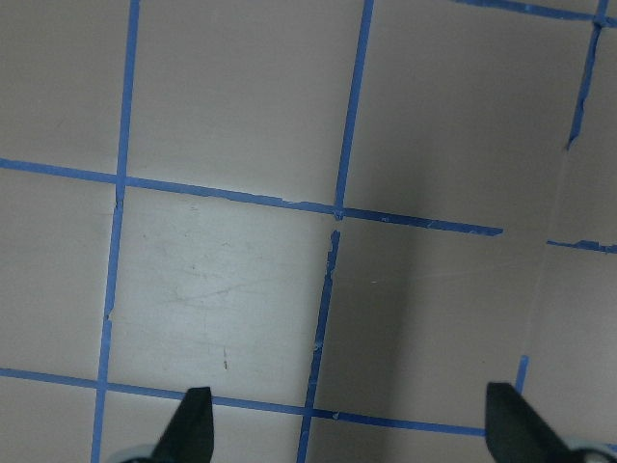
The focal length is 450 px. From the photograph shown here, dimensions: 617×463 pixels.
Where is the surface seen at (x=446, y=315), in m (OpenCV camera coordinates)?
(0.156, 0.095, 0.513)

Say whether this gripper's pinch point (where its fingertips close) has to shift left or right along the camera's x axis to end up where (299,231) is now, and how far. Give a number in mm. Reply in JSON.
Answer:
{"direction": "left", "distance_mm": 26}

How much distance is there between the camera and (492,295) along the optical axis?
51.1 cm

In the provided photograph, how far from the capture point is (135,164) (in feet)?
1.595

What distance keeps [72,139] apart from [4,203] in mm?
105

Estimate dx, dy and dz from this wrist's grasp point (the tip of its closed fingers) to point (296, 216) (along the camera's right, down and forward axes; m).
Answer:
(-0.029, -0.076, 0.336)

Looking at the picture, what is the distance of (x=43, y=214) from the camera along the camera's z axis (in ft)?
1.612

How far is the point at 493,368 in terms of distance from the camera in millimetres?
522

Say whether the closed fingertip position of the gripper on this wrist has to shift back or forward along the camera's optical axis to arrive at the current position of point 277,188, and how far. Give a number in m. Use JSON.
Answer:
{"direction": "forward", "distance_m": 0.331}

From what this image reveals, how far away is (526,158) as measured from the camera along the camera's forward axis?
491 mm

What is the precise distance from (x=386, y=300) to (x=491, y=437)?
37.0 cm

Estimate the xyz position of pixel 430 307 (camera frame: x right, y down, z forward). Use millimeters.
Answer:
(136, 84, 511)

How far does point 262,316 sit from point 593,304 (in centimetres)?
38.1

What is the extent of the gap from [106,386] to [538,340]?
0.504 m

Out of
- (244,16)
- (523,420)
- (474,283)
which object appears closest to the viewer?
(523,420)

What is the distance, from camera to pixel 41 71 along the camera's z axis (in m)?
0.472

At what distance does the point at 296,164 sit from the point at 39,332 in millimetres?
350

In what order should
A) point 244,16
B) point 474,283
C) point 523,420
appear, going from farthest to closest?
1. point 474,283
2. point 244,16
3. point 523,420

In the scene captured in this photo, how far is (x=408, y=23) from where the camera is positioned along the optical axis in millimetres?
471

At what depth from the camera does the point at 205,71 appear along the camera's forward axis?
0.475 meters

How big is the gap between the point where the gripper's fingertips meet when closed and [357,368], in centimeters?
37.5

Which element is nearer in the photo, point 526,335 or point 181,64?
point 181,64

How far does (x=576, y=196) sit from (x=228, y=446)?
0.492 metres

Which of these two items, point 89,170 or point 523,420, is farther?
point 89,170

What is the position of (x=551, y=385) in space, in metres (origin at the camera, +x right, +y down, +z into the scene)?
(0.284, 0.179, 0.526)

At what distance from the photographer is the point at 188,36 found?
1.541ft

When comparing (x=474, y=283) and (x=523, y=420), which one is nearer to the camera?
(x=523, y=420)
